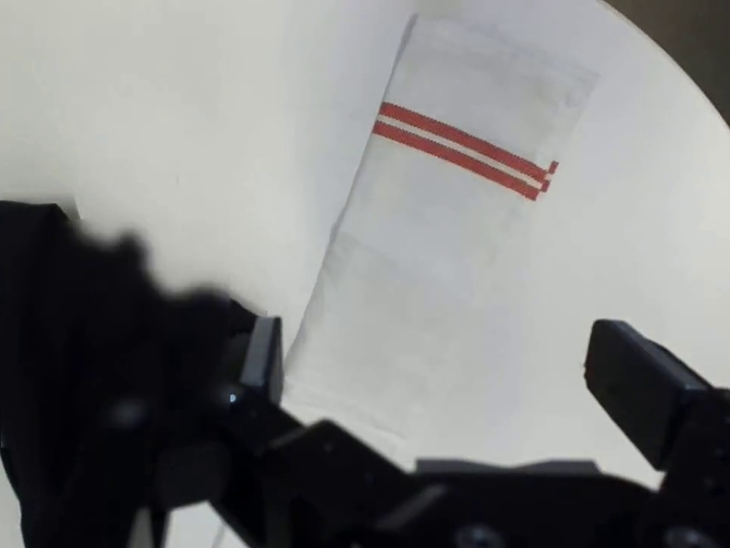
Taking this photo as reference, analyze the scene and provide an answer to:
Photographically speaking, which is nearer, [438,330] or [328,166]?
[328,166]

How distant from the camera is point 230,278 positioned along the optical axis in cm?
47.3

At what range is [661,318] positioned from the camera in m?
0.48

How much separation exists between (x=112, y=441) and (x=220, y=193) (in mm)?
371

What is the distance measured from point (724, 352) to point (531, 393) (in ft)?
0.53

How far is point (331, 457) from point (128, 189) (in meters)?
0.42

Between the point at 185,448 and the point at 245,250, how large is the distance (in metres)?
0.37

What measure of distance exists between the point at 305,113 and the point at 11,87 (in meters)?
0.23

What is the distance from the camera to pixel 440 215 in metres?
0.45

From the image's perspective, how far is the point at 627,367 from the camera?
14.4 centimetres

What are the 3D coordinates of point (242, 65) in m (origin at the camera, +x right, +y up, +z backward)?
(-0.092, 0.156, -0.413)

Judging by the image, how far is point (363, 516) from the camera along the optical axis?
0.254 ft

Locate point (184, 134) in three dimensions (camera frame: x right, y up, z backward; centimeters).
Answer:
(-14.2, 11.0, -43.2)

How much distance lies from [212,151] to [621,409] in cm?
36.9

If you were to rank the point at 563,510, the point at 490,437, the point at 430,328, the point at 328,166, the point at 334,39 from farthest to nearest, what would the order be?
the point at 490,437
the point at 430,328
the point at 328,166
the point at 334,39
the point at 563,510

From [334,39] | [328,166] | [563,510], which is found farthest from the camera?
[328,166]

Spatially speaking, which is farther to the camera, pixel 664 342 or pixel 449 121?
pixel 664 342

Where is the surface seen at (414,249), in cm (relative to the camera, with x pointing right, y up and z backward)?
(4.0, 2.0, -45.9)

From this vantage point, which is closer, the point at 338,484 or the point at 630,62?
the point at 338,484

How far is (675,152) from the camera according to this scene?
430mm

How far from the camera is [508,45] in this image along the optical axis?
404mm

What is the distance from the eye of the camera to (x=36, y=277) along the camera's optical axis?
409 millimetres

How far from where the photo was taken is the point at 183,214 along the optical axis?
45.5 cm
